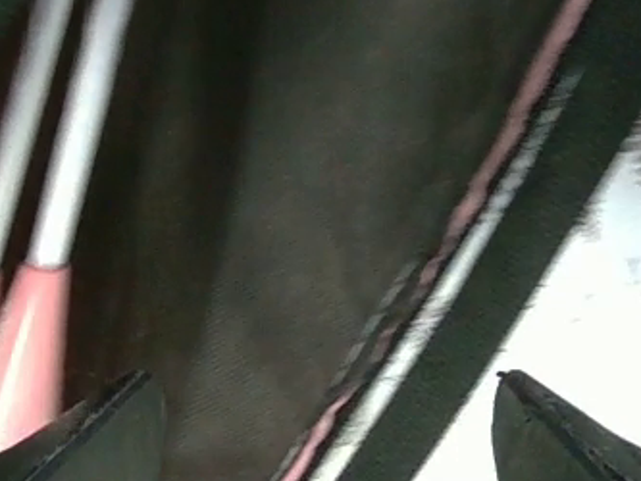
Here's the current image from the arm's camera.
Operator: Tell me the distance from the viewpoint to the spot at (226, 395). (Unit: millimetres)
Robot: 268
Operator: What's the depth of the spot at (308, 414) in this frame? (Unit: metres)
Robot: 0.255
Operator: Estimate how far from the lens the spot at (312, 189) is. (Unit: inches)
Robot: 9.2
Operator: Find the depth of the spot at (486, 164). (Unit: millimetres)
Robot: 208
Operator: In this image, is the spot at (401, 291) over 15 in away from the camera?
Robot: no
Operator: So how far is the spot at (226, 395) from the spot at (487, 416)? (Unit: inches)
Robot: 3.5
